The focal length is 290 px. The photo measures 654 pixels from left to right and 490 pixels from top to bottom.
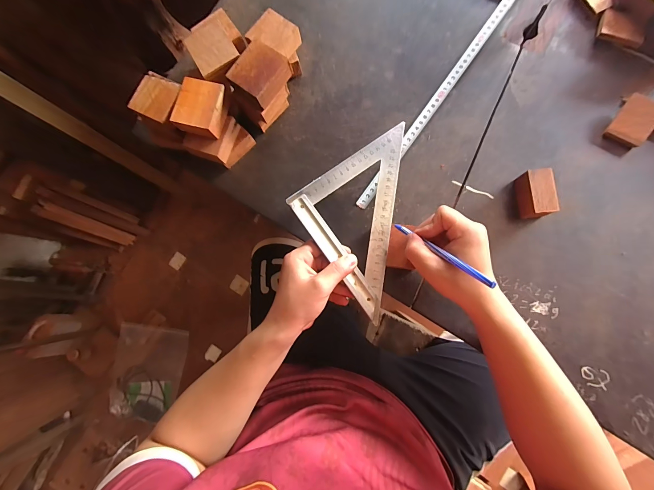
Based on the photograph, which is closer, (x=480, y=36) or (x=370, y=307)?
(x=370, y=307)

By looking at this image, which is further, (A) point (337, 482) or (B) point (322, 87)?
(B) point (322, 87)

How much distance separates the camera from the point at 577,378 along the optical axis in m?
0.36

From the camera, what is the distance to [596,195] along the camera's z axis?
38.4cm

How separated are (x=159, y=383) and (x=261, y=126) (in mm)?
1331

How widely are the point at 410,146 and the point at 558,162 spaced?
7.76 inches

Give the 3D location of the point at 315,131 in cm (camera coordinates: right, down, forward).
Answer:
(-1.6, -17.0, 43.8)

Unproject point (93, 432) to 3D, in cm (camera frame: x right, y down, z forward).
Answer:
(-98.2, 78.8, 123.4)

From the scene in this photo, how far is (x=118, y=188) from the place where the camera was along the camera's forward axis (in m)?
1.25

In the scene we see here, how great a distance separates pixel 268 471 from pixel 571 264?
1.402ft

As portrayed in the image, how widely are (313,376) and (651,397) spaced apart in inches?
16.93

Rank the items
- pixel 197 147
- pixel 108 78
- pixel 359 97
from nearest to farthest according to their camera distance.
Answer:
pixel 197 147 < pixel 359 97 < pixel 108 78

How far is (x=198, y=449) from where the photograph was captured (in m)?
0.34

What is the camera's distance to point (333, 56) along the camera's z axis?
45.3 cm

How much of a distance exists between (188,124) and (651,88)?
0.61 meters

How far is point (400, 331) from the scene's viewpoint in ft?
2.12

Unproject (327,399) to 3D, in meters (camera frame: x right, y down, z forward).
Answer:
(0.000, 0.216, 0.409)

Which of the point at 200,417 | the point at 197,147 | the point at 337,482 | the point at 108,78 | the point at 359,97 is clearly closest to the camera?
the point at 337,482

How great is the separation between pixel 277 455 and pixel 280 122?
428 millimetres

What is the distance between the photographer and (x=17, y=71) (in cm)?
92.1

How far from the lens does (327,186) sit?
37.7cm

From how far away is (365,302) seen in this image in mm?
361

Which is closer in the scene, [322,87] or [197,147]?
[197,147]
